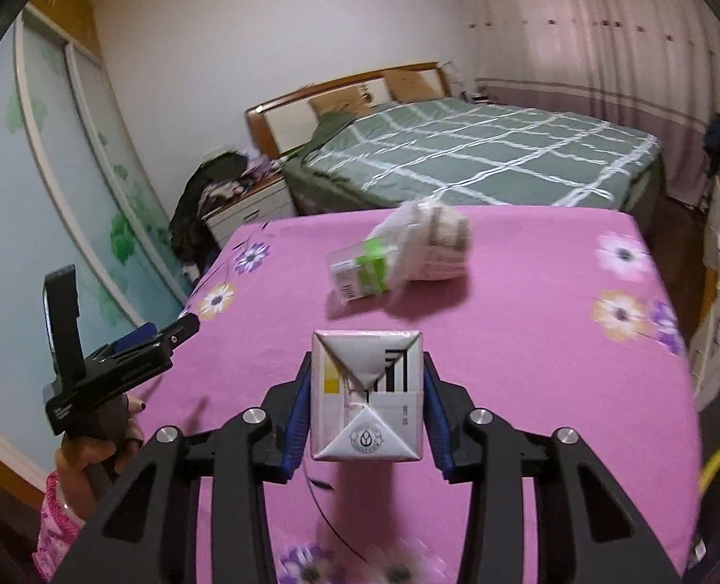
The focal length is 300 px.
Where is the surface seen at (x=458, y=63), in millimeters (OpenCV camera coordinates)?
(1039, -2432, 2326)

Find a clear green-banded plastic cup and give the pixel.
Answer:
[364, 269]

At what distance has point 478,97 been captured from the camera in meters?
2.517

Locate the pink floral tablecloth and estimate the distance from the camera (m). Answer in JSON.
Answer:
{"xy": [537, 338], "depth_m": 0.215}

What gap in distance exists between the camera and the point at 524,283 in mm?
261

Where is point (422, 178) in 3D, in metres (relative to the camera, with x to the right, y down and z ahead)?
(0.219, -0.398, 0.970)

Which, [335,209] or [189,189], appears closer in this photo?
[335,209]

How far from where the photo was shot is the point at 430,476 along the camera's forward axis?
164mm

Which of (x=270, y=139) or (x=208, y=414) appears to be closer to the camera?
(x=208, y=414)

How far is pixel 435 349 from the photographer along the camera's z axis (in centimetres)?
24.2

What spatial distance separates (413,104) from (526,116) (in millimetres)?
908

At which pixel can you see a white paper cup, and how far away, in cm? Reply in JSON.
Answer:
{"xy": [441, 247], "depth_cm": 25.6}

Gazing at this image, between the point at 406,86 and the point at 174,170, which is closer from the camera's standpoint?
the point at 174,170

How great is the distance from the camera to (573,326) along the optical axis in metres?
0.209

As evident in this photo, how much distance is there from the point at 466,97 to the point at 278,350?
133.30 inches

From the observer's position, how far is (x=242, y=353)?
300 millimetres

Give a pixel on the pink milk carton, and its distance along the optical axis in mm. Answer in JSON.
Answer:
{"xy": [367, 396], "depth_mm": 93}

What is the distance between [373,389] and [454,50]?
3.489 m

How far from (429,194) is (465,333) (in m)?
0.704

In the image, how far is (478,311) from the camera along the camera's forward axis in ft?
0.842

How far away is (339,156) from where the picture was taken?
1524mm
